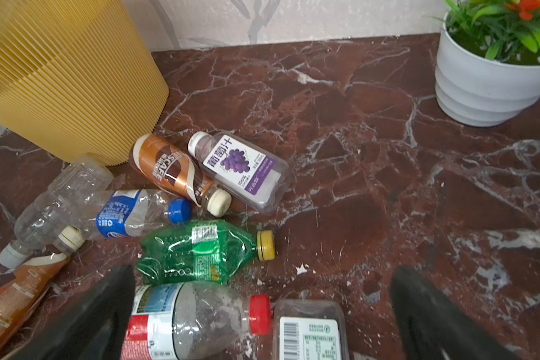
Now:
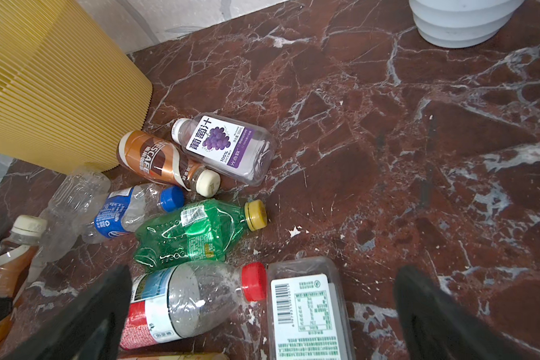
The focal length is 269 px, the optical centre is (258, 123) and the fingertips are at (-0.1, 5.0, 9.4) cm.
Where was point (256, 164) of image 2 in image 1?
[271, 194]
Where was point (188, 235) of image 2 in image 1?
[195, 252]
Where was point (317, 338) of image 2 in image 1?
out of view
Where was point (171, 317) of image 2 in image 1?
[174, 337]
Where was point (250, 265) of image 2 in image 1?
[257, 296]
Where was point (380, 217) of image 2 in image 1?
[387, 272]
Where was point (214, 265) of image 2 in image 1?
[216, 288]
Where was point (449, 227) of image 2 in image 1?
[451, 294]
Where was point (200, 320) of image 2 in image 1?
[202, 345]
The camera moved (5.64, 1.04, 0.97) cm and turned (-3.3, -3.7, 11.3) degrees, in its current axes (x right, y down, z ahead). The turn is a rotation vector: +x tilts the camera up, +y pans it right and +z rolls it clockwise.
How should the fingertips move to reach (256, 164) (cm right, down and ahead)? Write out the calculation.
Match in image 1: (271, 194)
Lens distortion: small
With the camera's turn undone = (271, 194) rotated by (3.3, 3.7, -11.3) degrees = (300, 173)
Shift in x = 300 − 256 = 44 px
Pixels from centre = 300 − 258 = 42 px
Depth = (focal length × move right − pixels from centre × move ahead) / shift = (269 × 5.64 − 42 × 0.97) / 44 = (1517.16 − 40.74) / 44 = 1476.42 / 44 = 33.6 cm
Right of the camera ≈ -0.3 cm
Down from the camera ≈ 4.8 cm
Offset = (right, down, depth) − fingertips = (-0.3, 4.8, 33.6) − (-0.1, 5.0, 9.4) = (-0.2, -0.2, 24.2) cm
Is that point where the fingertips would close? no
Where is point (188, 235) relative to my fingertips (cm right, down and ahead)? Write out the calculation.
Match in image 1: (195, 252)
Lens distortion: small
With the camera's turn undone = (195, 252) rotated by (3.3, 3.7, -11.3) degrees = (238, 240)
Shift in x = 238 − 188 = 50 px
Pixels from centre = 238 − 258 = -20 px
Depth = (focal length × move right − pixels from centre × move ahead) / shift = (269 × 5.64 − (-20) × 0.97) / 50 = (1517.16 − (-19.4)) / 50 = 1536.56 / 50 = 30.7 cm
Right of the camera ≈ -8.1 cm
Down from the camera ≈ 12.0 cm
Offset = (right, down, depth) − fingertips = (-8.1, 12.0, 30.7) − (-0.1, 5.0, 9.4) = (-8.0, 7.0, 21.3) cm
Is that point where the fingertips would close? no
